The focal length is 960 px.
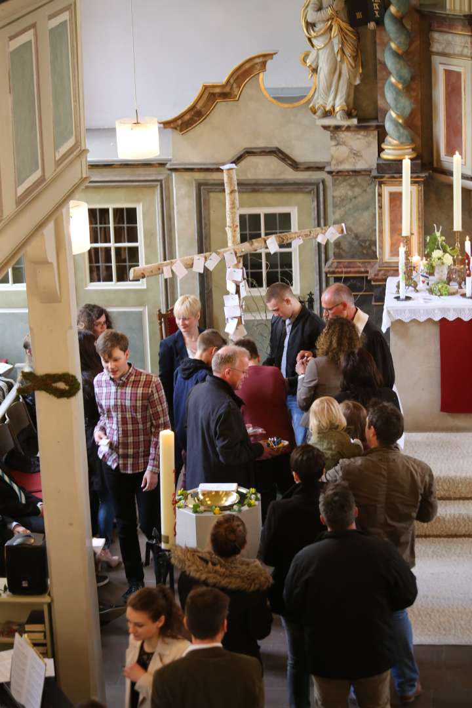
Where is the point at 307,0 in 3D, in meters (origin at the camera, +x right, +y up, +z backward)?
(0.76, 3.75, -10.24)

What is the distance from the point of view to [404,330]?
732cm

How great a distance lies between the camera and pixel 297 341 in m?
6.94

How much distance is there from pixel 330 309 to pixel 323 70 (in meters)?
4.74

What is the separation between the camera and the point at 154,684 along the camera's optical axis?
3078mm

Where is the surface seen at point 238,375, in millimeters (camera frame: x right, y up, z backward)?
(13, -117, -5305)

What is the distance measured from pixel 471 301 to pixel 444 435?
1029 mm

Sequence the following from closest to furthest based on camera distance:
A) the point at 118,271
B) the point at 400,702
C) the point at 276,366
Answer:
1. the point at 400,702
2. the point at 276,366
3. the point at 118,271

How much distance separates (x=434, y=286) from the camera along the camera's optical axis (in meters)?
7.64

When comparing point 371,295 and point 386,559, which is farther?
point 371,295

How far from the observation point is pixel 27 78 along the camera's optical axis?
338cm

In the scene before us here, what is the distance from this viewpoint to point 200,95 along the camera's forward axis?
11469 mm

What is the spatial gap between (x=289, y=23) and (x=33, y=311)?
35.6 feet

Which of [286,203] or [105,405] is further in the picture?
[286,203]

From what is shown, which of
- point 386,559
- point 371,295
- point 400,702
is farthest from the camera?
point 371,295

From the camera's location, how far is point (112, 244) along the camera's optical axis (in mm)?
12688

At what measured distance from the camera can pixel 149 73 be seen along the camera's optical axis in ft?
48.2

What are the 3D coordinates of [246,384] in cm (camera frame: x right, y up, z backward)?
(7, -19, -616)

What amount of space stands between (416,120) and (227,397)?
20.3 ft

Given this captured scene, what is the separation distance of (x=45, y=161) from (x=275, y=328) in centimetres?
374

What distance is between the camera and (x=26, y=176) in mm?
3338

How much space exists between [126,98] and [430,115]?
591 cm

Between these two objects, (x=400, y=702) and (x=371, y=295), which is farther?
(x=371, y=295)
